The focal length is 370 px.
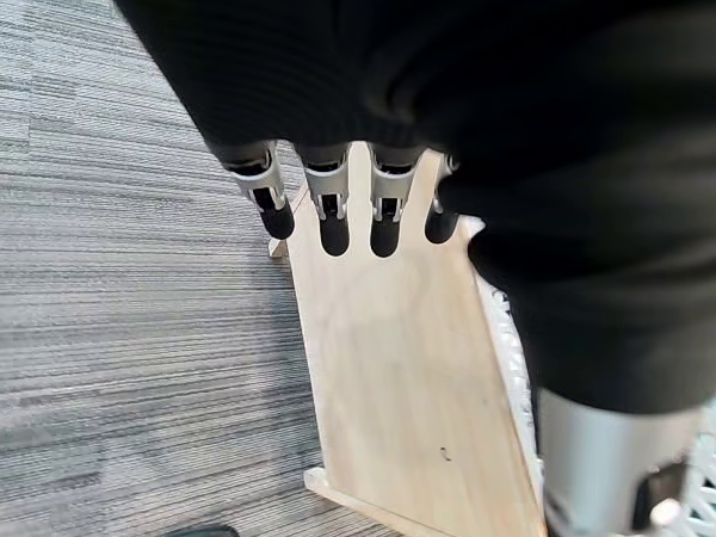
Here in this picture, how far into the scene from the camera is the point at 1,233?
1.628 ft

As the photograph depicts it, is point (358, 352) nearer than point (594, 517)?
No

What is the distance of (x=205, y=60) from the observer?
0.212 feet

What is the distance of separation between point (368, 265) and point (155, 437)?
38.0cm

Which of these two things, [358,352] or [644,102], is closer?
[644,102]

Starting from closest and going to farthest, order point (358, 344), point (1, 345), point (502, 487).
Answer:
point (502, 487), point (358, 344), point (1, 345)

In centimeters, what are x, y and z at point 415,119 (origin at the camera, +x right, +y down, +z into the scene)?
(1.0, -2.4, 6.4)

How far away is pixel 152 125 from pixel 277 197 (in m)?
0.601

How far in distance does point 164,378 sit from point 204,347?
6.6 cm

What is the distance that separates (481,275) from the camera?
0.221 ft

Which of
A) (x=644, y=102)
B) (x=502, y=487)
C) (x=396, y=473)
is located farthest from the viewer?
(x=396, y=473)

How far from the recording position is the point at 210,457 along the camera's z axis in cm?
50.6

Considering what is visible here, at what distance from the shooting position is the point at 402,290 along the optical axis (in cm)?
31.9

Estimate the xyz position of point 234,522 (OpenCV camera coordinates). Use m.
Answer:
(-0.170, 0.349, 0.492)

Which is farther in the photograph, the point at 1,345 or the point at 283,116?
the point at 1,345

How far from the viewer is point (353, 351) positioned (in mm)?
400

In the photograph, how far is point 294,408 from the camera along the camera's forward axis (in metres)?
0.576

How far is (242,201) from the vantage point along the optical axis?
65.5 centimetres

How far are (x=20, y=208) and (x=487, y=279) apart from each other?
65.9 centimetres

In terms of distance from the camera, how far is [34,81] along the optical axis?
1.886ft

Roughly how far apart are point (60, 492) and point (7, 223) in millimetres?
349

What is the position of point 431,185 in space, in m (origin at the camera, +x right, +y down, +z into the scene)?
(0.055, -0.061, 0.283)

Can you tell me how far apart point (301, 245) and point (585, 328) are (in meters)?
0.487
